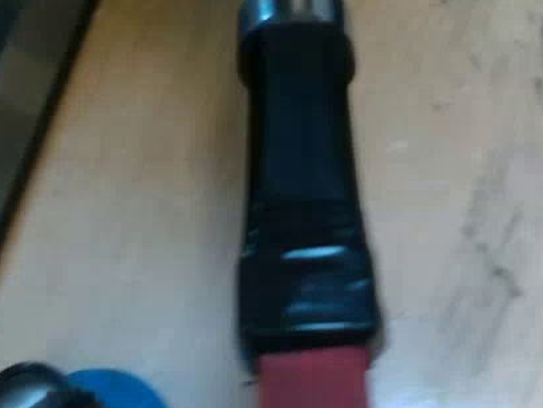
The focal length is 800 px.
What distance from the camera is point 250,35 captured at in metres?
0.174

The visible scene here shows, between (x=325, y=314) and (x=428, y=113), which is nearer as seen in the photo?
(x=325, y=314)

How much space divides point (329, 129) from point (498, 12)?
0.660 feet

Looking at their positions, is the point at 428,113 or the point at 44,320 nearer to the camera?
the point at 44,320

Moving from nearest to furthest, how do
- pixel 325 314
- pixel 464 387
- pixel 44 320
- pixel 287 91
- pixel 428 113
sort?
1. pixel 325 314
2. pixel 287 91
3. pixel 464 387
4. pixel 44 320
5. pixel 428 113

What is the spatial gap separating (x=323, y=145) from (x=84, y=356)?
160 millimetres

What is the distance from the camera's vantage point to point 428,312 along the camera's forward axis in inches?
10.94

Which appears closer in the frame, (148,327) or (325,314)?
(325,314)

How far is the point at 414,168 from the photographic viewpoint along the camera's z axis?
11.93 inches

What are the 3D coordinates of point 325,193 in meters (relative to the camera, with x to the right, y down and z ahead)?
(0.010, -0.002, 0.149)

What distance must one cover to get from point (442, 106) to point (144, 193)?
0.119 metres

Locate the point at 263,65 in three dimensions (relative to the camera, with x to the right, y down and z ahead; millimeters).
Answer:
(-1, -28, 168)

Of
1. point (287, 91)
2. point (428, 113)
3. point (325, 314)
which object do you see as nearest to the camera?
point (325, 314)

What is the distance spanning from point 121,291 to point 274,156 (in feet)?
0.500

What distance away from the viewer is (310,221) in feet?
0.477

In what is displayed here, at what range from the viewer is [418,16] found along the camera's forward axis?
33.3 cm

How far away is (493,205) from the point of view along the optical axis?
294 millimetres

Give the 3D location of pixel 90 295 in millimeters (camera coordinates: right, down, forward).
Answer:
(-64, 33, 291)

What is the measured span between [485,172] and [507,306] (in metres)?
0.053

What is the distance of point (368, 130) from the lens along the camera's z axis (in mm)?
312

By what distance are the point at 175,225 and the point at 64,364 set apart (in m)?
0.063

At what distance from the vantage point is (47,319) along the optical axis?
288 mm

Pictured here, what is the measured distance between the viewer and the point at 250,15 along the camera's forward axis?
0.177 m
